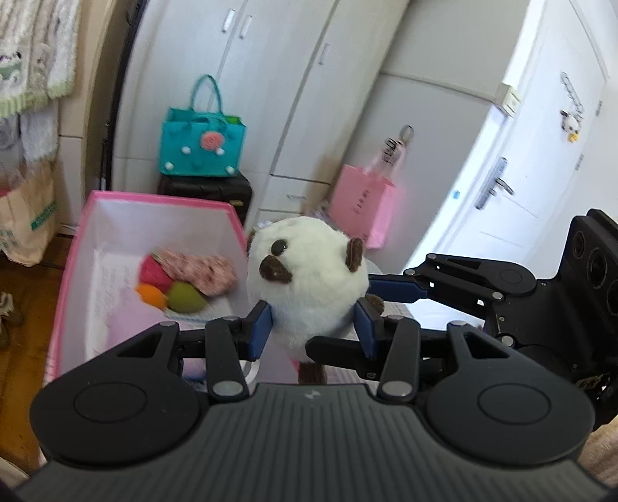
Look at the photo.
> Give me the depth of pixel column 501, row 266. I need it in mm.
178
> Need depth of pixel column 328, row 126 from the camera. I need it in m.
1.250
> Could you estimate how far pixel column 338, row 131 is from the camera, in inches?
50.7
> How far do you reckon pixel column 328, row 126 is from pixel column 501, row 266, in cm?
119.9
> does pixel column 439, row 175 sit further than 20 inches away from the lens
Yes.
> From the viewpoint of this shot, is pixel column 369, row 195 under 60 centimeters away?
No.
